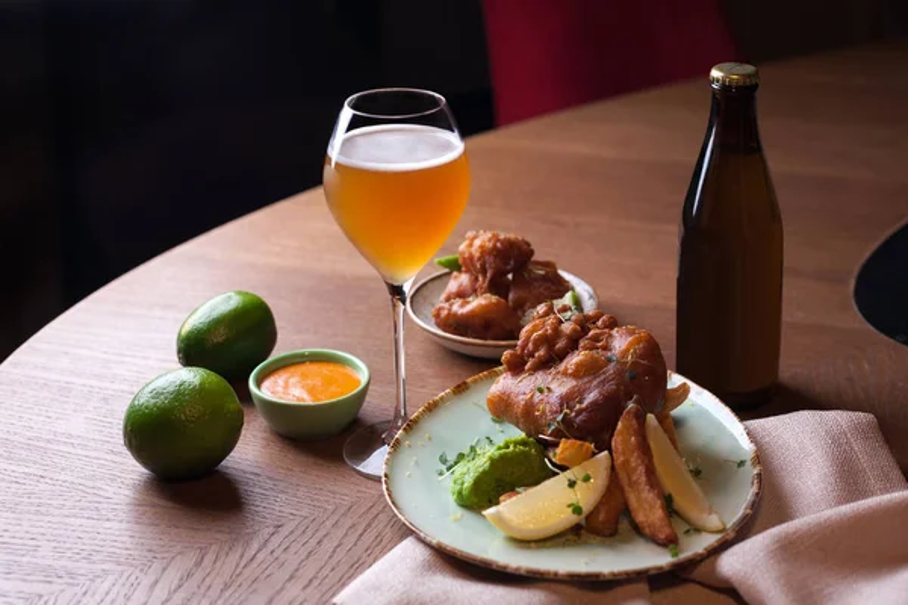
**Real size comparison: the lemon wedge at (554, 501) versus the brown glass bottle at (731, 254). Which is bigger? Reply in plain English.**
I think the brown glass bottle.

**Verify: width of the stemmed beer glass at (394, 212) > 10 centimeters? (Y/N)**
N

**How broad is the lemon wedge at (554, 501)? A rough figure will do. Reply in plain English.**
Maybe 3 centimeters.

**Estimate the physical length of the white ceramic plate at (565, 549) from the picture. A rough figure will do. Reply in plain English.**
around 21 centimeters

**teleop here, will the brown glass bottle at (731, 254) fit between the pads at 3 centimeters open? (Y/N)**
N

